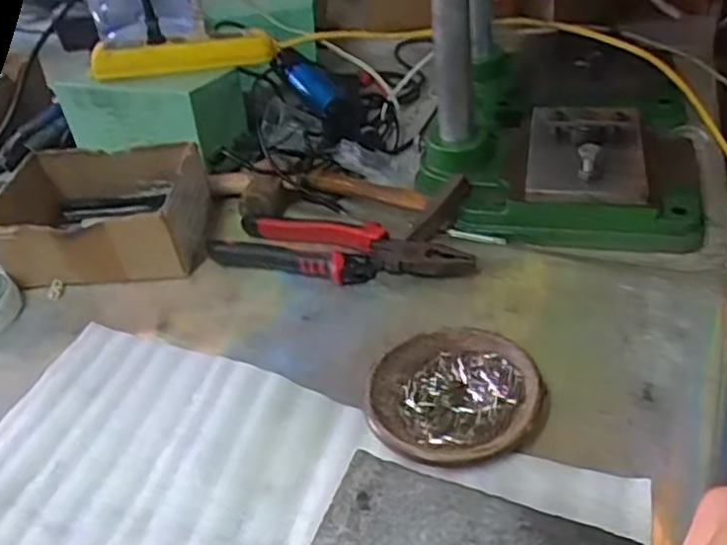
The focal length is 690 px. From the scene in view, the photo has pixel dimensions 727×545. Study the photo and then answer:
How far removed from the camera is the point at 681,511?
38.0 centimetres

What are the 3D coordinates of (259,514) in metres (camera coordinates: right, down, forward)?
(-0.062, 0.144, 0.416)

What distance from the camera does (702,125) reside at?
27.65 inches

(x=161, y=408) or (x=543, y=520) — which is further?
(x=161, y=408)

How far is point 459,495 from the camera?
34.6 cm

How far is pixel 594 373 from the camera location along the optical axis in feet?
1.537

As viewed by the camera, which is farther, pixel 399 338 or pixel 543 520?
pixel 399 338

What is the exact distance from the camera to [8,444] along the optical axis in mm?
485

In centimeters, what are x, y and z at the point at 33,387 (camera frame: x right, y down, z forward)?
(-24.2, 8.5, 52.4)

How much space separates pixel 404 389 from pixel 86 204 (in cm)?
40.1

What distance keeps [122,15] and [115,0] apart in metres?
0.017

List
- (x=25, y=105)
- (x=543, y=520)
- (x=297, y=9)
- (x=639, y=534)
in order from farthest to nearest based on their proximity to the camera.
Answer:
(x=25, y=105)
(x=297, y=9)
(x=639, y=534)
(x=543, y=520)

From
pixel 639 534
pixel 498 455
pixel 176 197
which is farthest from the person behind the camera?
pixel 176 197

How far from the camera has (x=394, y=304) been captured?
547mm

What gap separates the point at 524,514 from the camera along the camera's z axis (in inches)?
13.14

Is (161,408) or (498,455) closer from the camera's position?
(498,455)

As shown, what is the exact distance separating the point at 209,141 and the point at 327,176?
0.126m

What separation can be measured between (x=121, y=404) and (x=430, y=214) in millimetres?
302

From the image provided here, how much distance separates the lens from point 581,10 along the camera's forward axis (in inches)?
39.96

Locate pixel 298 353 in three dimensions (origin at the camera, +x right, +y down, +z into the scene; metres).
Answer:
(-0.048, 0.061, 0.521)

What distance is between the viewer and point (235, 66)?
2.418 ft

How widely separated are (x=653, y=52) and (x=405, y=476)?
1.976ft

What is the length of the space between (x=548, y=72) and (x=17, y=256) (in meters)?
0.561
